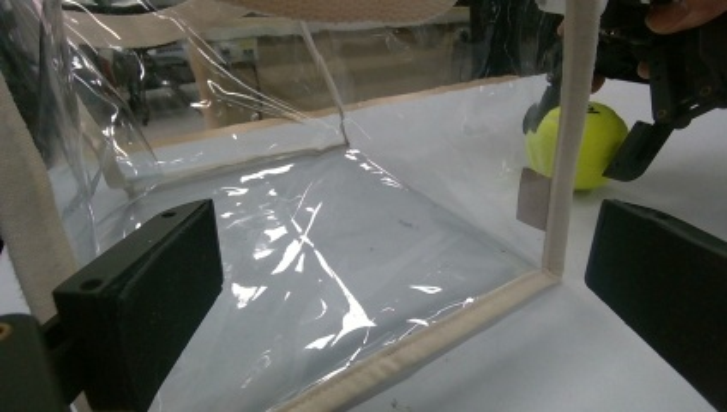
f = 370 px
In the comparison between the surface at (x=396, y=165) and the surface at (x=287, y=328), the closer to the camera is the surface at (x=287, y=328).
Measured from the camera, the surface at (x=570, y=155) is 16 centimeters away.
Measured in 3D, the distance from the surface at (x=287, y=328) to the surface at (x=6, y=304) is 16 centimeters.
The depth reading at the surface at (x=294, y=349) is 17 centimeters.
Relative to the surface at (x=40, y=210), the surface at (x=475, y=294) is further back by 11 centimeters.
